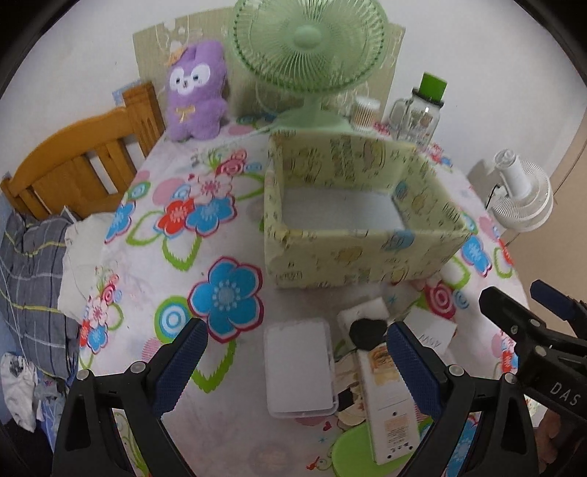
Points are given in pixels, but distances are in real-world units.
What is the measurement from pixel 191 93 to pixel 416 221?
1.438ft

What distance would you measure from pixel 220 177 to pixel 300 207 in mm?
147

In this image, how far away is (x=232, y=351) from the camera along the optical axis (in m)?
0.20

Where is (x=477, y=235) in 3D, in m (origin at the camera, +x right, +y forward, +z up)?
(0.323, 0.305, 0.039)

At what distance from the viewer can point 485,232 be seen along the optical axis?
12.29 inches

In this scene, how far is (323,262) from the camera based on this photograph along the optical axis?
0.18m

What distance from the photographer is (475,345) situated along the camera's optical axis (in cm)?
20.8

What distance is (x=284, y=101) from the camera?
1.423 ft

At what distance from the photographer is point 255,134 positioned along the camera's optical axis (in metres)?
0.40

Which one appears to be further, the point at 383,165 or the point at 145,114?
the point at 145,114

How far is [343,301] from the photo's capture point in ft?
0.78

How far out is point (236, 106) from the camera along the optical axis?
0.43 metres

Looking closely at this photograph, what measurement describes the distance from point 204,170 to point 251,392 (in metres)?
0.33

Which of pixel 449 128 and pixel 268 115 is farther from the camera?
pixel 449 128

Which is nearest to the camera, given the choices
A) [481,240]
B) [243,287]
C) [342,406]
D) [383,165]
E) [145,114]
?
[342,406]

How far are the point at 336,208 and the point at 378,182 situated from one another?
0.08 meters

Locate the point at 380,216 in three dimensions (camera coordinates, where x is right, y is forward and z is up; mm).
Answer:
(115, 292, 55)

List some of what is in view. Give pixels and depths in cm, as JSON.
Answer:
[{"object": "flat white case", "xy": [299, 368], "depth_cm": 16.7}]
